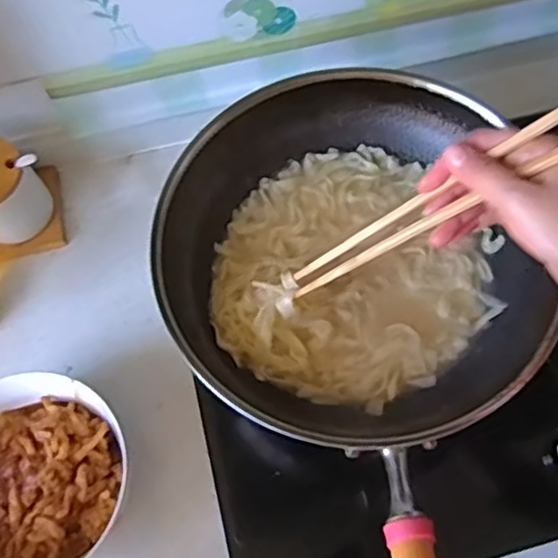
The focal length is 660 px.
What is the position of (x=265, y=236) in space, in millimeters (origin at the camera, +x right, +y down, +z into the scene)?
(-12, -39, 609)

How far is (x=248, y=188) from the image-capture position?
628mm

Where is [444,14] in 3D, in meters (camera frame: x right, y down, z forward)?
(0.176, -0.280, 0.698)

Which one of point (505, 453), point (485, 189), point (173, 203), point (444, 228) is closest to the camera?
point (485, 189)

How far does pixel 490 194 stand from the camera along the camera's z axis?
1.272 feet

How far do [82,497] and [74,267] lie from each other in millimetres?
259

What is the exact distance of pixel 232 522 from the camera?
601 millimetres

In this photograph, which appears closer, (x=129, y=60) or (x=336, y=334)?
(x=336, y=334)

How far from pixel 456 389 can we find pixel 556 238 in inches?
7.92

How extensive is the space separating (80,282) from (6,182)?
5.17 inches

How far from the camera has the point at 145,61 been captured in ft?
2.181

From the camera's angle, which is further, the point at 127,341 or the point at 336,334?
the point at 127,341

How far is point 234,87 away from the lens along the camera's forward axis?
0.728m

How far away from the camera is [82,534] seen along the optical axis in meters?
0.577

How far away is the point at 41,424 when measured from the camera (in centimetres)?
60.5

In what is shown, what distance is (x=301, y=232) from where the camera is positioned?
23.98 inches

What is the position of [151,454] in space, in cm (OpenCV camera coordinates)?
(-11.7, 16.2, 61.6)

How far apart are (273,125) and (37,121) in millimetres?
267

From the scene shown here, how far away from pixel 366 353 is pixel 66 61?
405 millimetres

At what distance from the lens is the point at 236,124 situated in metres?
0.609

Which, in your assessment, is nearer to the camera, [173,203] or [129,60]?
[173,203]

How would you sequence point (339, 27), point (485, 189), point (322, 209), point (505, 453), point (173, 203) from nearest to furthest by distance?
point (485, 189)
point (173, 203)
point (322, 209)
point (339, 27)
point (505, 453)

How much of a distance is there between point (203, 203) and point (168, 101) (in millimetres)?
196
